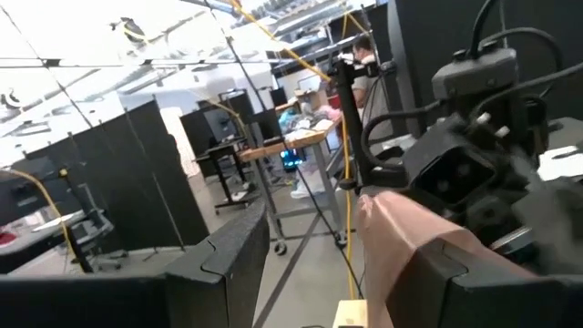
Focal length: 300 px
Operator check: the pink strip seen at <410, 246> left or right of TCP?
right

